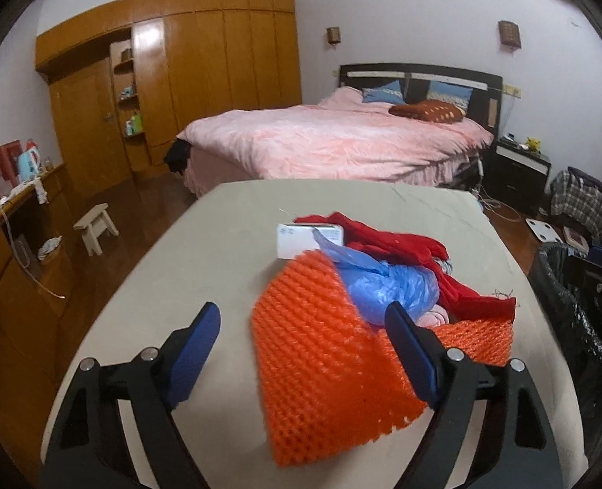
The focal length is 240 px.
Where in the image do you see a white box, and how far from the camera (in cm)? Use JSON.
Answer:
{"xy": [302, 241], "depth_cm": 20.0}

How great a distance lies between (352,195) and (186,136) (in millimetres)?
1476

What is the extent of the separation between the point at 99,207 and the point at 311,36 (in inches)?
132.10

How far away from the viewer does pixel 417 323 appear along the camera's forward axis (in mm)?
169

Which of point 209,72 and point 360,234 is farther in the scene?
point 209,72

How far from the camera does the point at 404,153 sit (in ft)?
2.594

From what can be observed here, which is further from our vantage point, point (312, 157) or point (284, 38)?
point (284, 38)

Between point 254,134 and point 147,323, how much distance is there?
26.89 inches

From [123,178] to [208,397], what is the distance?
11.872 feet

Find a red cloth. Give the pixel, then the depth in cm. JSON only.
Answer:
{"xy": [405, 245], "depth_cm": 19.0}

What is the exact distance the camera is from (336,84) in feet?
8.774

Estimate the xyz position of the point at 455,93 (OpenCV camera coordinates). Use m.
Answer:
(1.319, -1.287, 1.460)

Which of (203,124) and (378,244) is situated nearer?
(378,244)

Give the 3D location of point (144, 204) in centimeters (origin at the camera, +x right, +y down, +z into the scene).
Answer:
(-145.5, -36.6, 191.0)

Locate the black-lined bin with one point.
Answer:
(571, 300)

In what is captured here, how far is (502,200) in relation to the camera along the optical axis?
1392mm

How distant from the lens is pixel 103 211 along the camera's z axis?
1.295 meters

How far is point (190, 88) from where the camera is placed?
7.472 feet

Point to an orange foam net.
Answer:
(326, 363)

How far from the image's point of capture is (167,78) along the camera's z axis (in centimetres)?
203.4

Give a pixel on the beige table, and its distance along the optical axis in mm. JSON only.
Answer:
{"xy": [223, 269], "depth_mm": 296}

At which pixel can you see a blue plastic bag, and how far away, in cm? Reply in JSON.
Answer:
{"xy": [385, 284], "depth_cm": 16.9}

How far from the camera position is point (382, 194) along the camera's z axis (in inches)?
16.89
